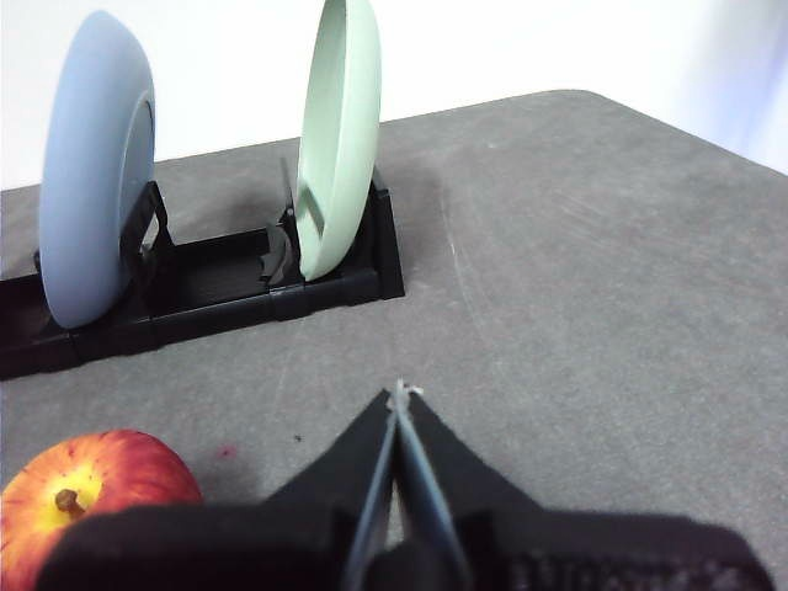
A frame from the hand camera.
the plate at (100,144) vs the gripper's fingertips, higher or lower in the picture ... Higher.
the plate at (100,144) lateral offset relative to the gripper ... Left: 0.157 m.
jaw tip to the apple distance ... 0.127 m.
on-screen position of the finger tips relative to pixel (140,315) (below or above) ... Below.
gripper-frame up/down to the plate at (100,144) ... Up: 0.040 m.
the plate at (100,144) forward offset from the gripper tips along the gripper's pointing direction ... 0.183 m.
